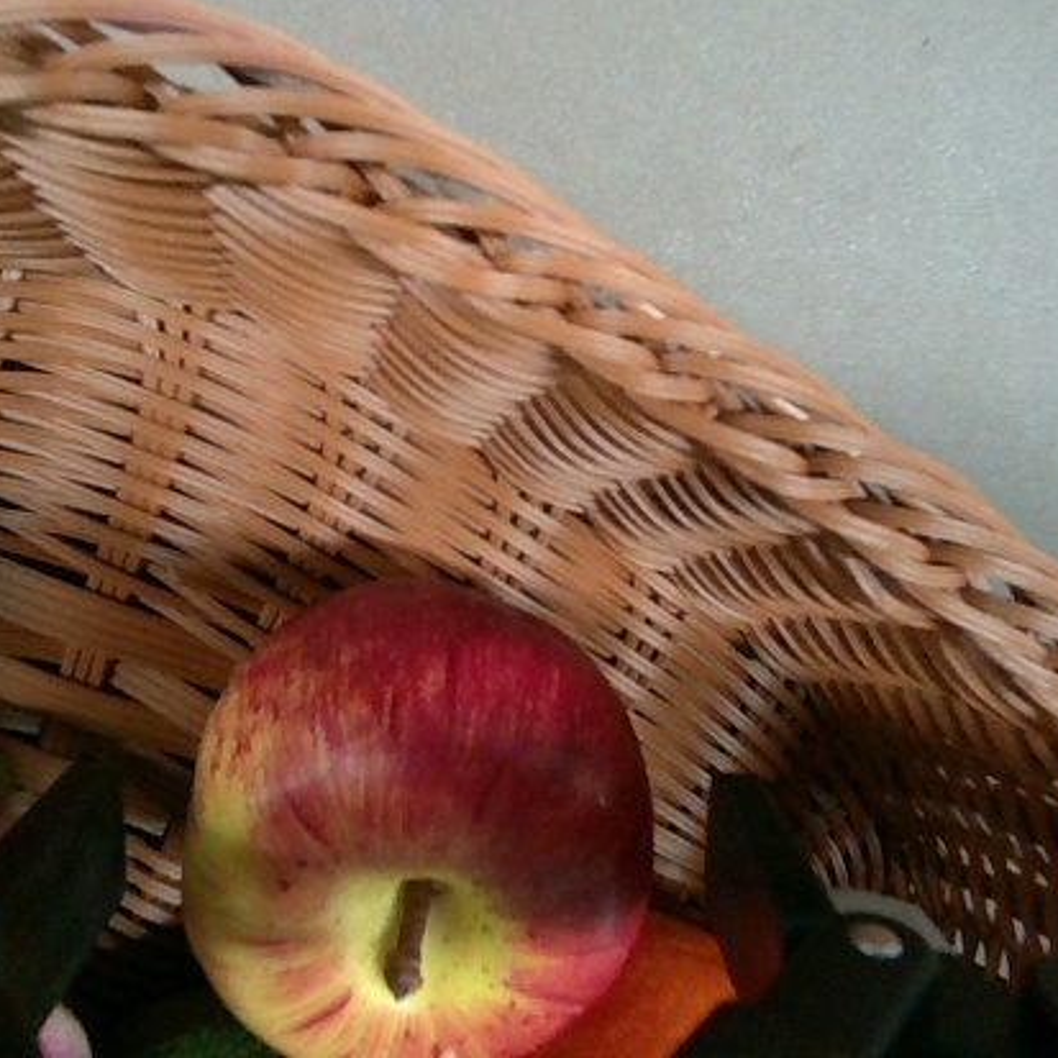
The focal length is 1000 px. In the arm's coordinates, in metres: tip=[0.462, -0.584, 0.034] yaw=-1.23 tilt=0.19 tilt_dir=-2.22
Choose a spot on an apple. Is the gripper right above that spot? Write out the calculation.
Apple: at (416, 854)
Going straight down, the gripper lands at: (417, 829)
Offset right in the picture: about -0.001 m
Offset up in the picture: about 0.018 m, ignoring height (the point only appears below the landing spot because of the viewpoint)
Picture right, in the arm's axes = (cos(yaw), sin(yaw)) = (cos(-1.23), sin(-1.23)) = (0.334, -0.942)
Picture up, in the arm's axes = (-sin(yaw), cos(yaw)) = (0.942, 0.334)
Move = offset right * picture right + offset up * picture up = -0.001 * (0.334, -0.942) + 0.018 * (0.942, 0.334) = (0.017, 0.007) m
New position = tip + move = (0.462, -0.584) + (0.017, 0.007) = (0.479, -0.577) m
Distance to move = sqrt(0.017^2 + 0.007^2) = 0.018 m
Lined up (within 0.02 m)? 0.018 < 0.02, so yes
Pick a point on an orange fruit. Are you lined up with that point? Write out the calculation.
Orange fruit: at (672, 982)
Going straight down, the gripper lands at: (417, 829)
Offset right in the picture: about 0.040 m
Offset up in the picture: about -0.023 m
Picture right, in the arm's axes = (cos(yaw), sin(yaw)) = (cos(-1.23), sin(-1.23)) = (0.334, -0.942)
Picture up, in the arm's axes = (-sin(yaw), cos(yaw)) = (0.942, 0.334)
Move = offset right * picture right + offset up * picture up = 0.040 * (0.334, -0.942) + (-0.023) * (0.942, 0.334) = (-0.008, -0.045) m
New position = tip + move = (0.462, -0.584) + (-0.008, -0.045) = (0.454, -0.629) m
Distance to move = sqrt((-0.008)^2 + (-0.045)^2) = 0.046 m
Lined up (within 0.02 m)? 0.046 >= 0.02, so no
